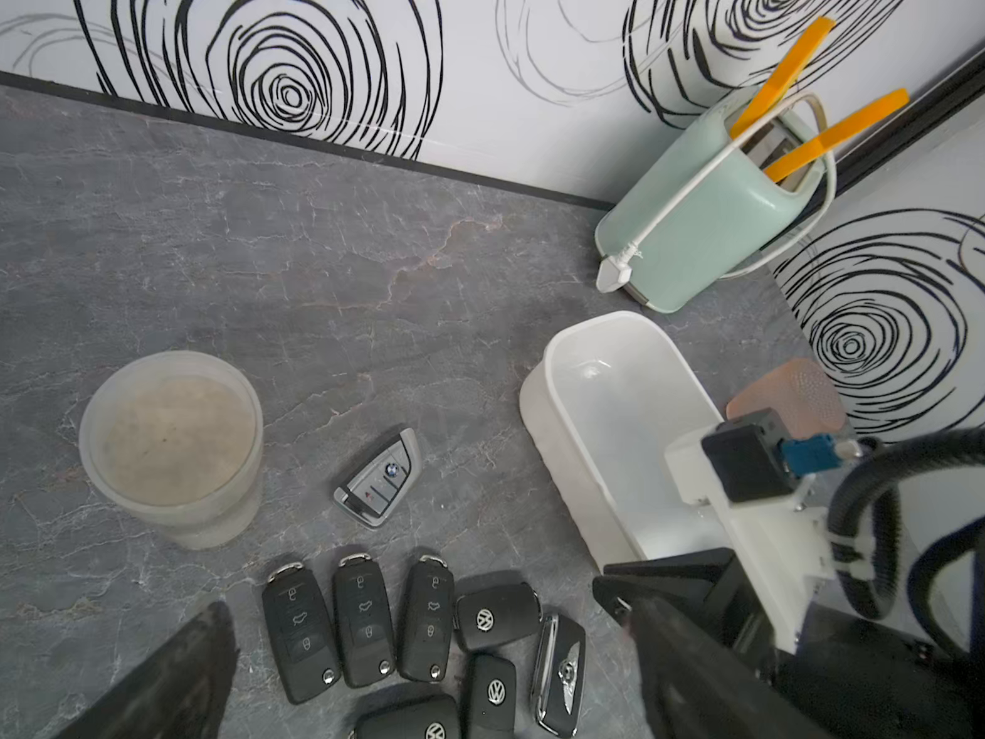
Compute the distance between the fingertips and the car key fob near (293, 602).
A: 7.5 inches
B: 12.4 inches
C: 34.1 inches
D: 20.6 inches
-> A
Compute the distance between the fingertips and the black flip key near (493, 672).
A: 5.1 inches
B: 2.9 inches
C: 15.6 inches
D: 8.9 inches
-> D
